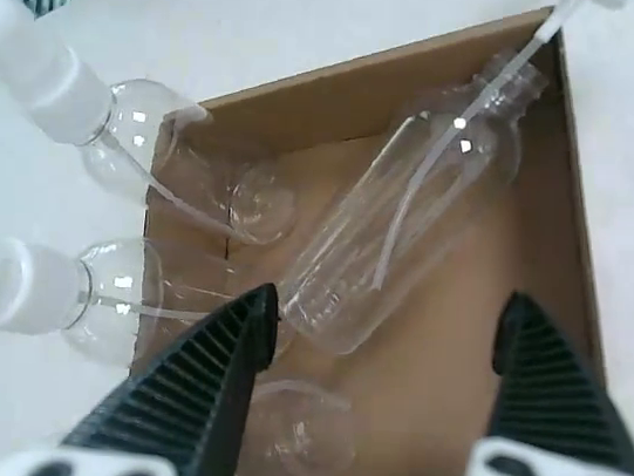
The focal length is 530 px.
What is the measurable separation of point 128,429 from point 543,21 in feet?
0.51

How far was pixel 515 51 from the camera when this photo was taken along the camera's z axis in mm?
169

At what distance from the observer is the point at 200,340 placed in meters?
0.11

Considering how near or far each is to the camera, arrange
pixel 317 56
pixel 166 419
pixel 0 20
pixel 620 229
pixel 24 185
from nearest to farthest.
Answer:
pixel 166 419
pixel 0 20
pixel 620 229
pixel 317 56
pixel 24 185

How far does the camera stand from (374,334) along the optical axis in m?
0.21

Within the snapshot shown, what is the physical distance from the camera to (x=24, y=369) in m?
0.31

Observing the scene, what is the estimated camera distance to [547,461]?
2.99 inches

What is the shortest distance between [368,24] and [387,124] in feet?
0.22

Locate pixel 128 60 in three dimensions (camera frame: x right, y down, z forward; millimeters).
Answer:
(-123, -116, 341)

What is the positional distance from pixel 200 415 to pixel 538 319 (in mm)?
75

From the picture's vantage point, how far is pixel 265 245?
245 mm

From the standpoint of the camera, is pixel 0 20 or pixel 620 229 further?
pixel 620 229

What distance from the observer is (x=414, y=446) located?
0.20 metres

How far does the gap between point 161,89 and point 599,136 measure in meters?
0.16

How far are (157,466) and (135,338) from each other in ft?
0.30

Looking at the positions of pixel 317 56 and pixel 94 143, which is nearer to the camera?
pixel 94 143

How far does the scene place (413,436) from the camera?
0.647 ft

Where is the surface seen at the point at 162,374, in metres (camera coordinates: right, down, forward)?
(-0.030, 0.026, 0.101)

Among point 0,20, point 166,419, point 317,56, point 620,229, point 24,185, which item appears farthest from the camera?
point 24,185

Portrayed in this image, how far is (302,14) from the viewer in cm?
28.1

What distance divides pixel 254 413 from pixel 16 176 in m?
0.26

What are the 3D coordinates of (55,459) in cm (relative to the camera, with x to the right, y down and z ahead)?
(-3.7, 3.2, 7.6)

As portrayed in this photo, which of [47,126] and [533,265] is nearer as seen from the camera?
[47,126]
